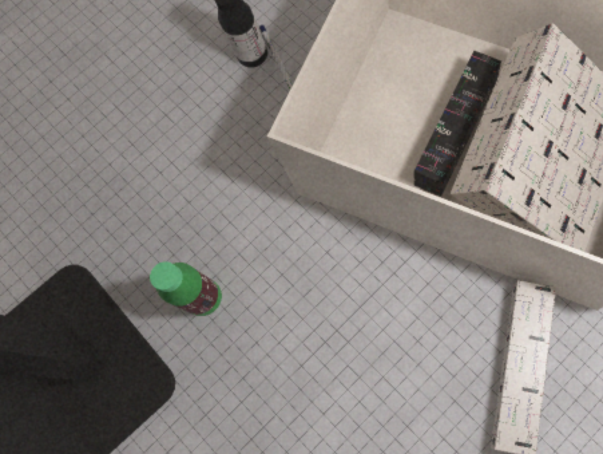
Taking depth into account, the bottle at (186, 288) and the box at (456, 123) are 37.1 cm apart.
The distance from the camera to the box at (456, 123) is 74.6 cm.
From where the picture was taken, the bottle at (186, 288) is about 69.5 cm away.
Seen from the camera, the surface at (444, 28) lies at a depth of 84.2 cm.
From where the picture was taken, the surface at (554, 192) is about 65.5 cm away.
